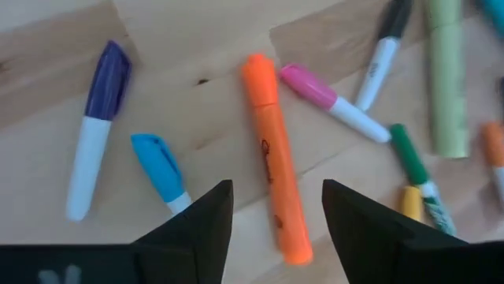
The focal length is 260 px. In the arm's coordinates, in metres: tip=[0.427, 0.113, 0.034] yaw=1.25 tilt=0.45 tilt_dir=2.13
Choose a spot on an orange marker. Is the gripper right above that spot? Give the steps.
Orange marker: pixel (274, 188)
Spot straight below the gripper: (248, 172)
Gap right in the image ~ 0.012 m
Gap up in the image ~ -0.008 m
Image right, in the arm's axes = (cos(yaw), sin(yaw)) = (cos(1.25), sin(1.25)) = (0.315, 0.949)
Image up, in the arm's axes = (-sin(yaw), cos(yaw)) = (-0.949, 0.315)
Move = gap right * image right + gap up * image up = 0.012 * (0.315, 0.949) + (-0.008) * (-0.949, 0.315) = (0.011, 0.009) m
Target = tip + move = (0.427, 0.113) + (0.011, 0.009) = (0.438, 0.122) m
Length of the move = sqrt(0.011**2 + 0.009**2) = 0.014 m
Lined up (within 0.02 m)? 0.014 < 0.02, so yes
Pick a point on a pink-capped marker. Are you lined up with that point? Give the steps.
Pink-capped marker: pixel (315, 87)
Spot straight below the gripper: (248, 172)
Gap right in the image ~ 0.038 m
Gap up in the image ~ 0.051 m
Image right, in the arm's axes = (cos(yaw), sin(yaw)) = (cos(1.25), sin(1.25)) = (0.315, 0.949)
Image up, in the arm's axes = (-sin(yaw), cos(yaw)) = (-0.949, 0.315)
Move = gap right * image right + gap up * image up = 0.038 * (0.315, 0.949) + 0.051 * (-0.949, 0.315) = (-0.036, 0.052) m
Target = tip + move = (0.427, 0.113) + (-0.036, 0.052) = (0.391, 0.165) m
Length of the move = sqrt((-0.036)**2 + 0.052**2) = 0.063 m
Lined up (within 0.02 m)? 0.063 >= 0.02, so no
